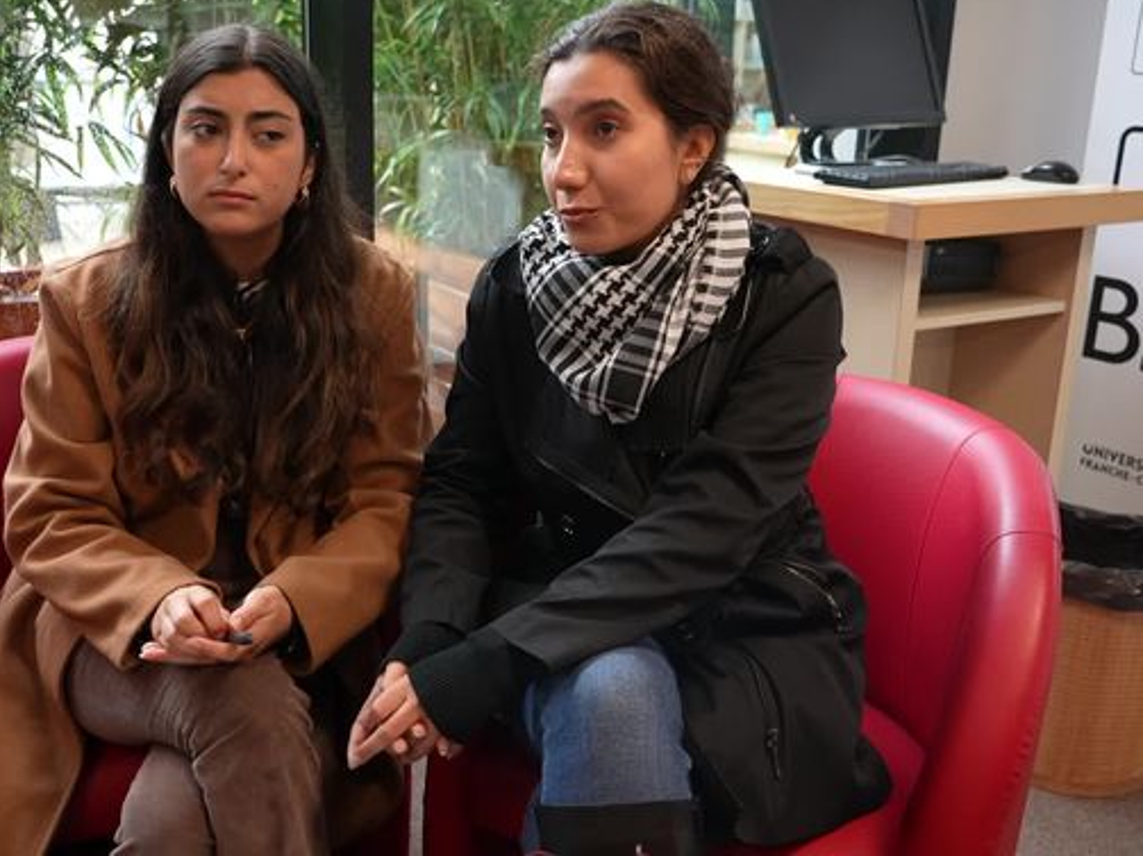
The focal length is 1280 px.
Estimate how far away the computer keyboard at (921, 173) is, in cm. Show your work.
Edge pixels: (815, 178), (1002, 166)
Actual size ~ 33.4 cm
Size in pixels = sqrt((1002 - 815)**2 + (178 - 166)**2) = 187 px
Distance from the camera = focal length * actual size / size in pixels = 1280 * 33.4 / 187 = 228.6 cm
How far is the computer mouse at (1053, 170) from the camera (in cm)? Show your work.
Edge pixels: (1020, 172), (1080, 176)
Actual size ~ 11.3 cm
Size in pixels = sqrt((1080 - 1020)**2 + (176 - 172)**2) = 60 px
Distance from the camera = focal length * actual size / size in pixels = 1280 * 11.3 / 60 = 241.1 cm
